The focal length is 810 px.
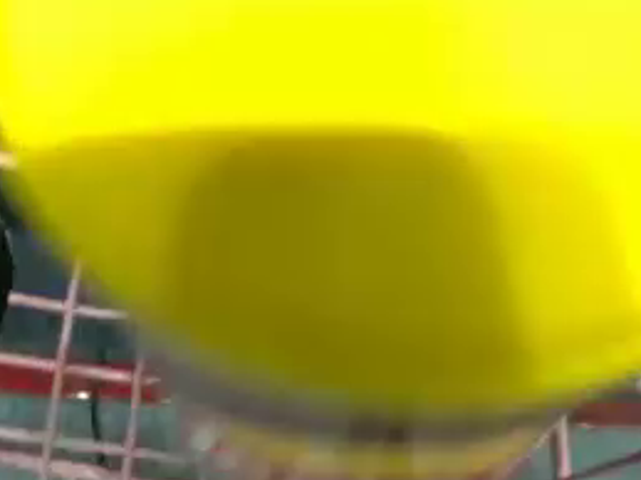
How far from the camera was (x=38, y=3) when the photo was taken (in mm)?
67

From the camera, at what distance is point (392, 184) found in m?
0.062

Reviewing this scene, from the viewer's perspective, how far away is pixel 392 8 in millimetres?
66

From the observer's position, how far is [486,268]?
0.060m

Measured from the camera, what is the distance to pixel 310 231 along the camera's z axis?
0.199 ft

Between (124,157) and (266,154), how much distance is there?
11 mm

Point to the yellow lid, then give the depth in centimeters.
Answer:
(417, 107), 6.4 centimeters

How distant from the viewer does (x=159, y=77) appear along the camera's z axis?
6.5cm

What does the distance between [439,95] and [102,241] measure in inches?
1.12

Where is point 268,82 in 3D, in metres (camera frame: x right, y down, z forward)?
(-0.004, -0.012, 0.064)

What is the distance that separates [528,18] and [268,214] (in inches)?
1.03

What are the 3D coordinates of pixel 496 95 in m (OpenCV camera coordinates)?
(0.014, -0.011, 0.064)

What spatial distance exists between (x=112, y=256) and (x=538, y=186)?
1.28 inches

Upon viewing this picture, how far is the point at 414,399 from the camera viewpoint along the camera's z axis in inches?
2.28

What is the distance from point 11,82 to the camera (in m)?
0.065
